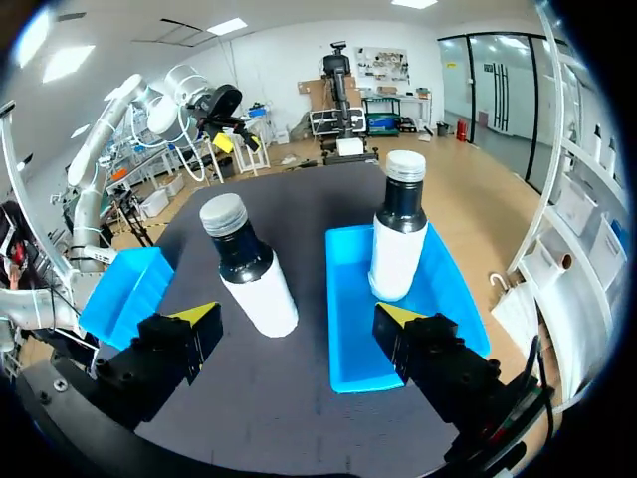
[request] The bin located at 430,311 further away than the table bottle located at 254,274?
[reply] Yes
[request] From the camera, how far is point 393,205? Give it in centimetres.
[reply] It's 20 centimetres away.
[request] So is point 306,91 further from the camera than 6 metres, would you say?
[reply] No
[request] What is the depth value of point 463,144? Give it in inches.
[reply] Depth: 106 inches.
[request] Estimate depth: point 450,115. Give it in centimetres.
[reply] Roughly 309 centimetres.
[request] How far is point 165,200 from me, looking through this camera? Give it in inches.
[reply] 98 inches or so.
